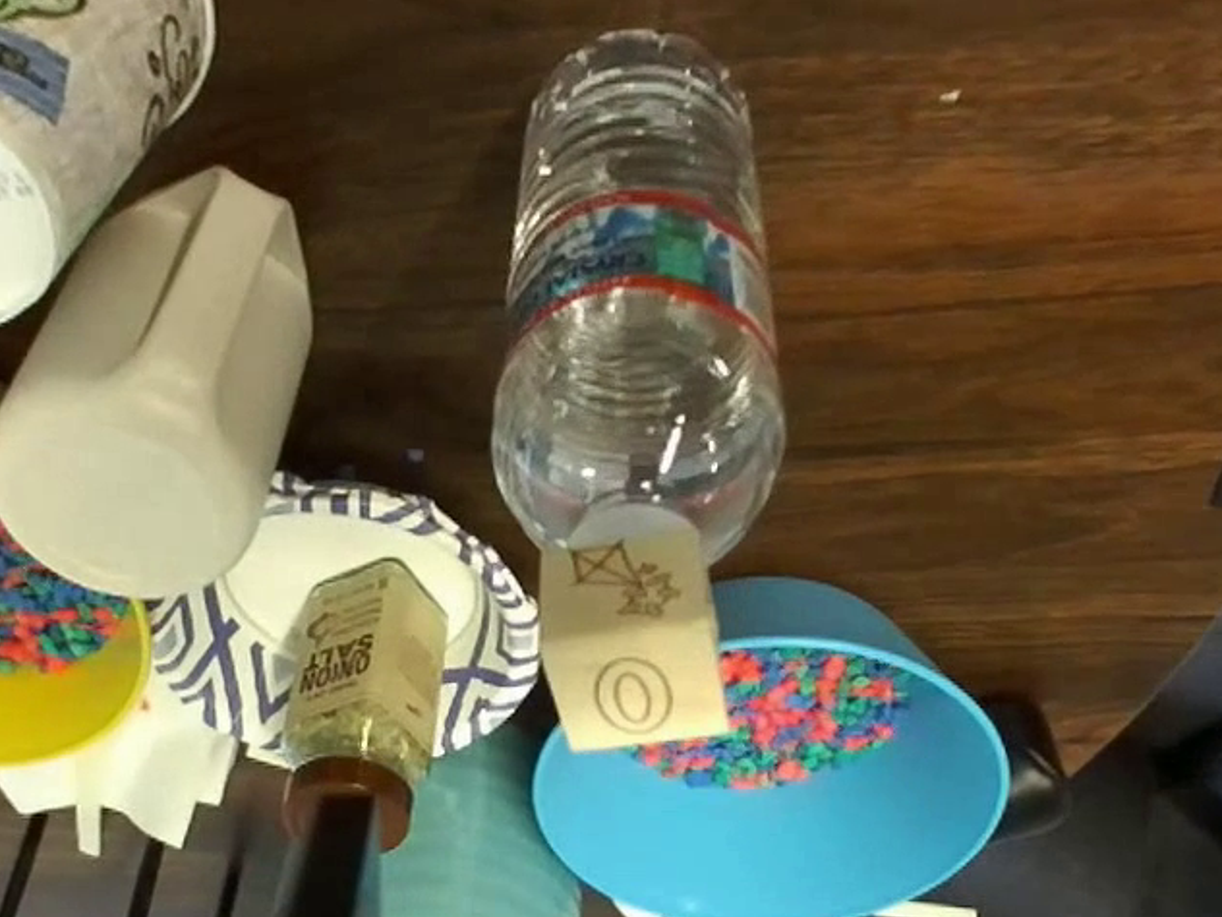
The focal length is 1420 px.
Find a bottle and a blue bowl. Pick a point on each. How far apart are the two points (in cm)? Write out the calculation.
Bottle: pixel (640, 395), depth ≈ 28.7 cm
Blue bowl: pixel (795, 856), depth ≈ 60.0 cm
Offset in the image plane ≈ 16.7 cm
Depth offset = 60.0 − 28.7 = 31.3 cm
Distance = √(offset in the image plane² + depth offset²) = √(16.7² + 31.3²) = 35.5 cm
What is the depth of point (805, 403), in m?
0.483
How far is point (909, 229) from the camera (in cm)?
43.3
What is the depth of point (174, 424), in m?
0.377
